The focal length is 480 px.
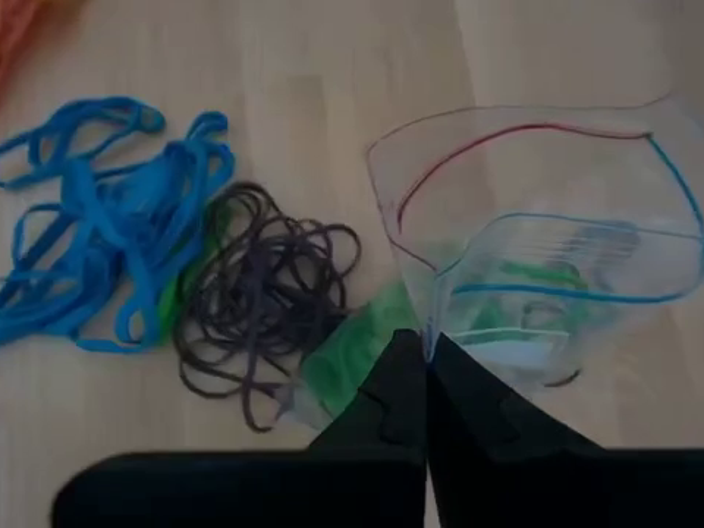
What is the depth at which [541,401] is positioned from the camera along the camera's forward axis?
23.3cm

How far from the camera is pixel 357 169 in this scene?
0.853ft

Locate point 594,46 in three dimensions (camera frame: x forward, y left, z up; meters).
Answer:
(0.283, -0.150, 0.135)

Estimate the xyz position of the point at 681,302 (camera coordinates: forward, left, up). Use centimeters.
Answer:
(24.7, -18.0, -2.1)

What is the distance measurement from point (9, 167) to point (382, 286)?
0.658ft

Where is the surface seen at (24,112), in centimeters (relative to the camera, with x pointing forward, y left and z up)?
(26.3, 17.4, 8.1)

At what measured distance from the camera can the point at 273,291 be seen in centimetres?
23.1

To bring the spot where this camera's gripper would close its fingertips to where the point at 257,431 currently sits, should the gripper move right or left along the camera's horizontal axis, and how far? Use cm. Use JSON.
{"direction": "left", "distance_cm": 6.2}

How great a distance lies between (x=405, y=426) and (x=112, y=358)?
0.211 meters

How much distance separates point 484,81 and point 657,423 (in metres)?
0.210

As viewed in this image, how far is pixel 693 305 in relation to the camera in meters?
0.246

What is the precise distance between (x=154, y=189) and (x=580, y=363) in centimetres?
22.9

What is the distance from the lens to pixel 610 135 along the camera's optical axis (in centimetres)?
26.9

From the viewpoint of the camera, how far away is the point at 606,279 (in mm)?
249

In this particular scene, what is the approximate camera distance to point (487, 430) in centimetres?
6.2

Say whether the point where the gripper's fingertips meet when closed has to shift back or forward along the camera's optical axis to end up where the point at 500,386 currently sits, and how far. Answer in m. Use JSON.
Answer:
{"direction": "back", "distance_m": 0.033}

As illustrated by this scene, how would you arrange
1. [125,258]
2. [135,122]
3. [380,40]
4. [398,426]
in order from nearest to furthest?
[398,426], [125,258], [135,122], [380,40]

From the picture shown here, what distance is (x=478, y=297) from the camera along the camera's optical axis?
0.241 m

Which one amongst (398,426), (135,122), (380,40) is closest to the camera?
(398,426)

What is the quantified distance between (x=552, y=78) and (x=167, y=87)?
22.2 centimetres

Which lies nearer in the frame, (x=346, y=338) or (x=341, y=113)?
(x=346, y=338)

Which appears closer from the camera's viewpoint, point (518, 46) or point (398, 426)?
point (398, 426)

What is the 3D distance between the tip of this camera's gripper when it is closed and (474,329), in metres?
0.137

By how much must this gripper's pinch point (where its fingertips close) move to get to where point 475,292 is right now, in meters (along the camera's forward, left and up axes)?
(0.133, -0.047, 0.005)

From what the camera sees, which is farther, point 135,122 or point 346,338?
point 135,122

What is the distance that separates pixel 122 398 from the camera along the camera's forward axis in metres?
0.230

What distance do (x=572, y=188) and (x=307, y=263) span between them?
0.154 m
